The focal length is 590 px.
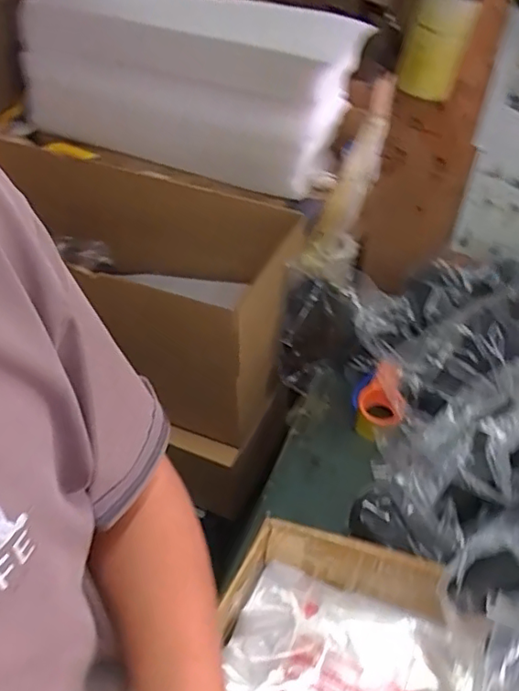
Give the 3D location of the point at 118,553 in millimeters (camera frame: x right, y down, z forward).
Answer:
(-100, 147, 414)

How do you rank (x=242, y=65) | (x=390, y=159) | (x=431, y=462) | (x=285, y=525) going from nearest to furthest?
(x=285, y=525) < (x=431, y=462) < (x=390, y=159) < (x=242, y=65)

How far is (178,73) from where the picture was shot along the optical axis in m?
1.38

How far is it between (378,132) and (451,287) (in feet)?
2.01

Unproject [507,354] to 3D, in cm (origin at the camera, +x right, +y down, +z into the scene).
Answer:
(35.8, 1.3, 84.6)

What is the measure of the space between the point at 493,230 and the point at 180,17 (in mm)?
980

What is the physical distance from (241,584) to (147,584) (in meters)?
0.27

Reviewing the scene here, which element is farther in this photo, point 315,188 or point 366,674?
point 315,188

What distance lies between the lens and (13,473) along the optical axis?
0.26 meters

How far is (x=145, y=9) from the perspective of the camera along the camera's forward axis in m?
1.47

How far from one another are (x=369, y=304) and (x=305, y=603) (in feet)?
1.84

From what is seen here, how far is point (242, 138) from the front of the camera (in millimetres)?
1384

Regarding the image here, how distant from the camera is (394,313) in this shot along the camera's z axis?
106.2cm

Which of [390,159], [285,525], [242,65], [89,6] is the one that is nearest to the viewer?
[285,525]

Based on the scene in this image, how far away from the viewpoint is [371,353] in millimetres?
1065

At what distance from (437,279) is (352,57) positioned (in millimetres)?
632

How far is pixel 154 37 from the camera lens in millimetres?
1405

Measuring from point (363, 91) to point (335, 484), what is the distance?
3.203 feet

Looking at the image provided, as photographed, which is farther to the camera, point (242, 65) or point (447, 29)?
point (242, 65)

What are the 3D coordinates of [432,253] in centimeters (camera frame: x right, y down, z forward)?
(33.5, -17.8, 114.8)

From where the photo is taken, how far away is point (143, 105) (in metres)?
1.44

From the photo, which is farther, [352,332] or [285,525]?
[352,332]

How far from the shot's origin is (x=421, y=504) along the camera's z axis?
759 millimetres
